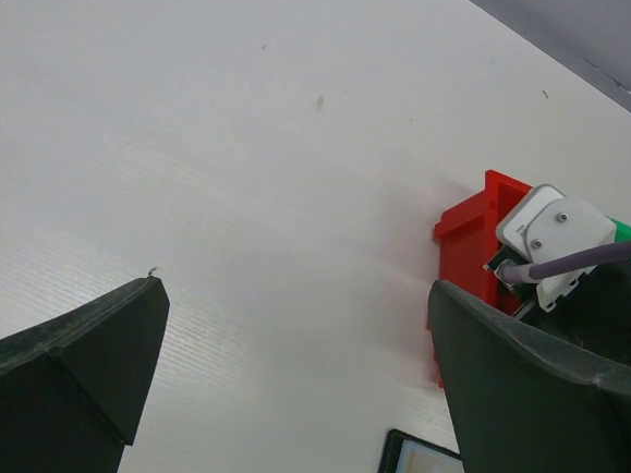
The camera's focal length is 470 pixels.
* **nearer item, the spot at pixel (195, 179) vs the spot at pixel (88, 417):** the spot at pixel (88, 417)
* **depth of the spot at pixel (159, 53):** 402 mm
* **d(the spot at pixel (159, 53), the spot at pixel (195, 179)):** 119 mm
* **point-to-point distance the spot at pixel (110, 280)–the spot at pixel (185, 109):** 156 mm
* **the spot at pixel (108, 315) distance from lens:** 108 mm
